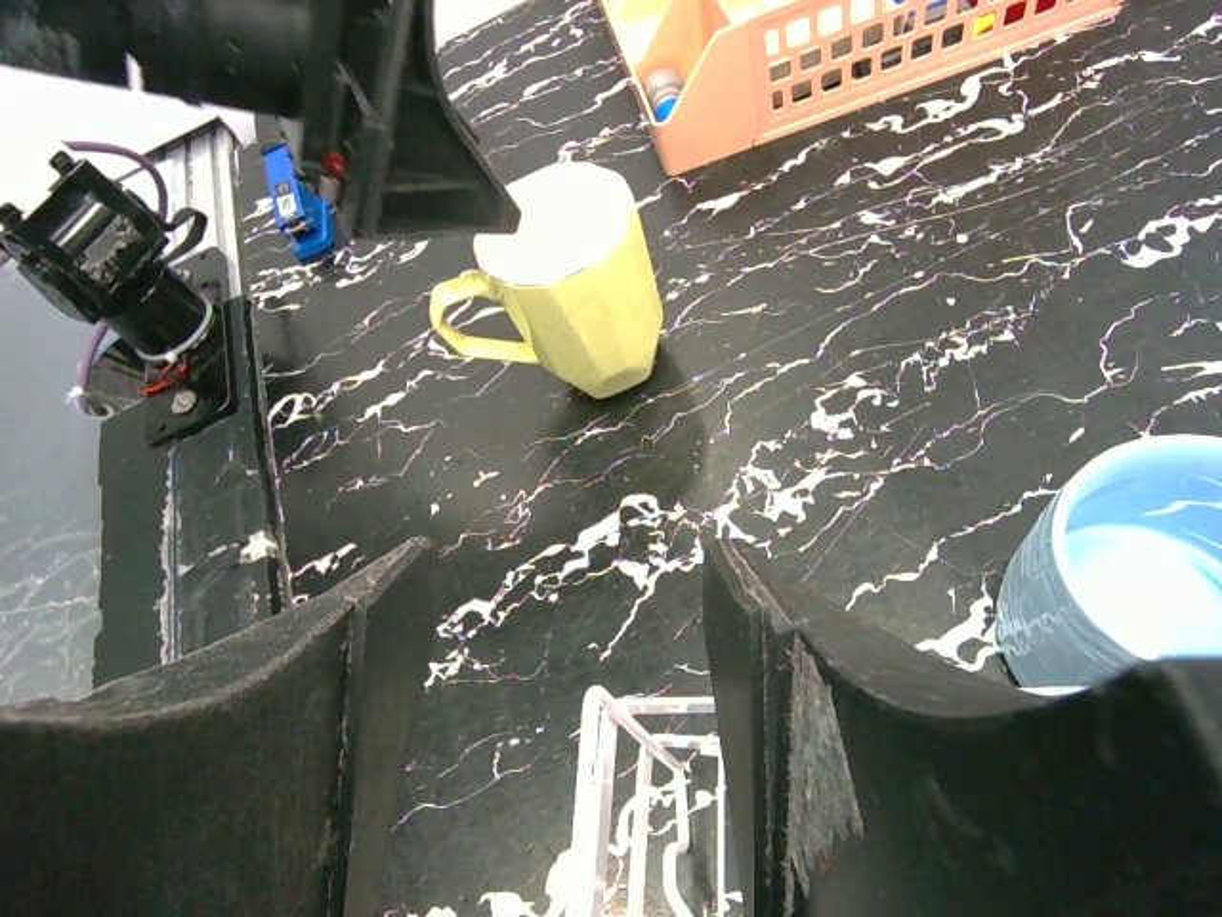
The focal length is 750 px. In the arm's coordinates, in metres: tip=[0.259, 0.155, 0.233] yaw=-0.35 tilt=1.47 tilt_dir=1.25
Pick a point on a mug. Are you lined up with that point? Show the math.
Mug: pixel (575, 285)
Spot straight below the gripper: (717, 773)
Gap right in the image ≈ -0.034 m
Gap up in the image ≈ 0.195 m
Image right, in the arm's axes = (cos(yaw), sin(yaw)) = (cos(-0.35), sin(-0.35)) = (0.939, -0.343)
Image up, in the arm's axes = (-sin(yaw), cos(yaw)) = (0.343, 0.939)
Move = gap right × image right + gap up × image up = -0.034 × (0.939, -0.343) + 0.195 × (0.343, 0.939) = (0.035, 0.195) m
Goal = tip + move = (0.259, 0.155) + (0.035, 0.195) = (0.294, 0.350) m
Distance to move = √(0.035² + 0.195²) = 0.198 m
Lined up (within 0.02 m)? 0.198 ≥ 0.02, so no
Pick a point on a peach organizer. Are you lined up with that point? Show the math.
Peach organizer: pixel (770, 67)
Spot straight below the gripper: (717, 773)
Gap right in the image ≈ 0.081 m
Gap up in the image ≈ 0.412 m
Image right, in the arm's axes = (cos(yaw), sin(yaw)) = (cos(-0.35), sin(-0.35)) = (0.939, -0.343)
Image up, in the arm's axes = (-sin(yaw), cos(yaw)) = (0.343, 0.939)
Move = gap right × image right + gap up × image up = 0.081 × (0.939, -0.343) + 0.412 × (0.343, 0.939) = (0.217, 0.359) m
Goal = tip + move = (0.259, 0.155) + (0.217, 0.359) = (0.476, 0.514) m
Distance to move = √(0.217² + 0.359²) = 0.419 m
Lined up (within 0.02 m)? 0.419 ≥ 0.02, so no
